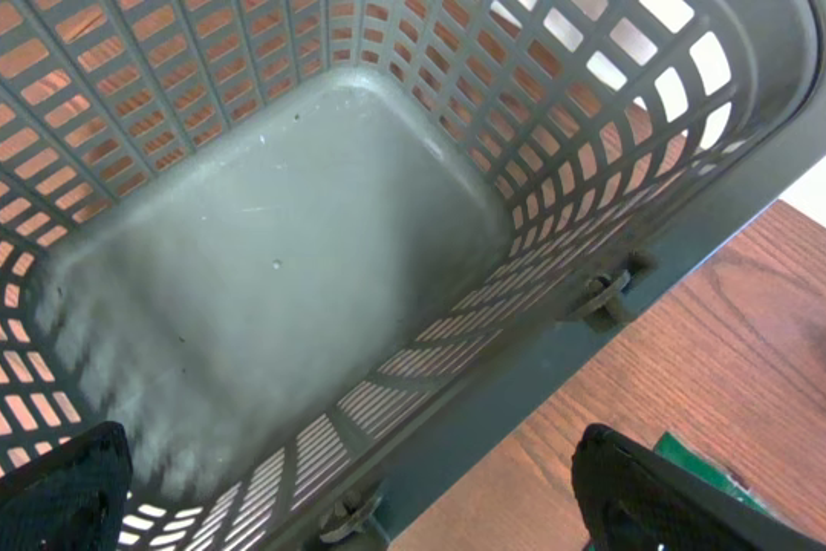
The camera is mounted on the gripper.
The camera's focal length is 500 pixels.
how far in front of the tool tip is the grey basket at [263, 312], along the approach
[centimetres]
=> 26.4 cm.
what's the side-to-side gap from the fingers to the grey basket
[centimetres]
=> 6.5 cm to the left.
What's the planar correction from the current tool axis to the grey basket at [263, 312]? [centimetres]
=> 6.5 cm to the left and 12.3 cm down.
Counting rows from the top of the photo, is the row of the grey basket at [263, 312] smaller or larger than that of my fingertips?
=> Smaller.
